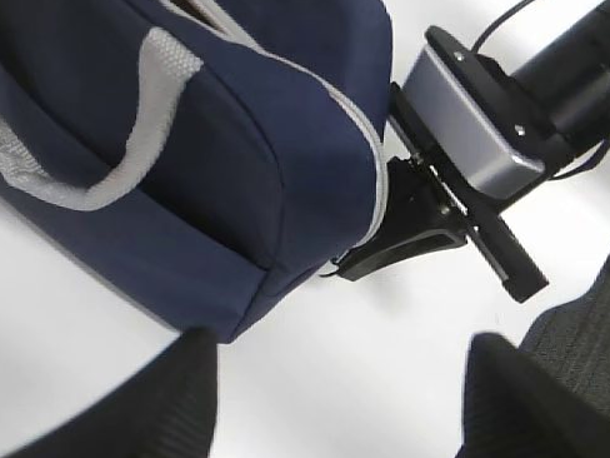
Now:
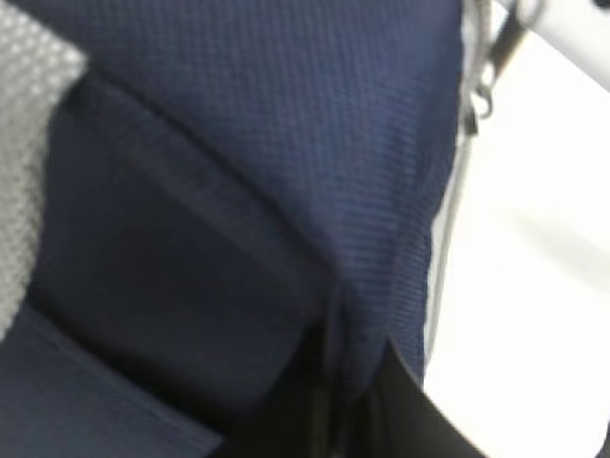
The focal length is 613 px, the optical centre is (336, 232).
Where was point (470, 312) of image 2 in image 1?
hidden
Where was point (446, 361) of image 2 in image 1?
hidden
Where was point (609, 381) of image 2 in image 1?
[608, 247]
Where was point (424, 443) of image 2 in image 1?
on the gripper
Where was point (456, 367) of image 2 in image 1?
hidden
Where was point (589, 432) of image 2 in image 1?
[577, 284]
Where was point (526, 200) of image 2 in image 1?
hidden
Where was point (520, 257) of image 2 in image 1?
hidden
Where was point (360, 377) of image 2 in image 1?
on the gripper
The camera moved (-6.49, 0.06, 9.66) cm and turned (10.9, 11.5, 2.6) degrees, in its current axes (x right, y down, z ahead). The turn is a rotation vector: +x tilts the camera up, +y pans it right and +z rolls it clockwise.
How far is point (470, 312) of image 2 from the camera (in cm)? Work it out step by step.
Match in image 1: hidden, so can't triangulate
Depth ~ 39.0 cm
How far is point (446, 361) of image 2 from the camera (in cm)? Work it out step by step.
Match in image 1: hidden, so can't triangulate
Depth ~ 36.4 cm
